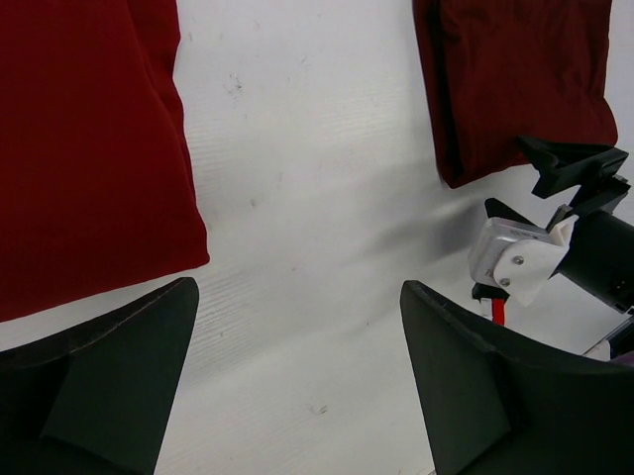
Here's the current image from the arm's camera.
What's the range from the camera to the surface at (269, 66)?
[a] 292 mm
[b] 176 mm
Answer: [a]
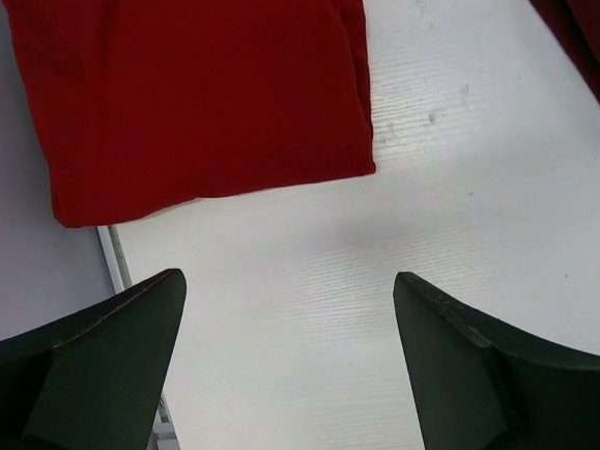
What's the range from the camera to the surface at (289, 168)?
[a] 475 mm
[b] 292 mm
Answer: [b]
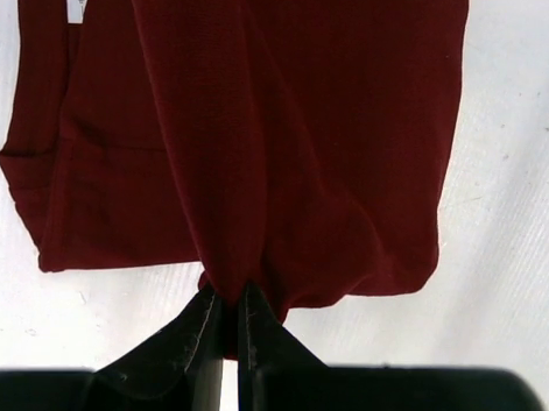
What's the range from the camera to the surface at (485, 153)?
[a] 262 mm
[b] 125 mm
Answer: [a]
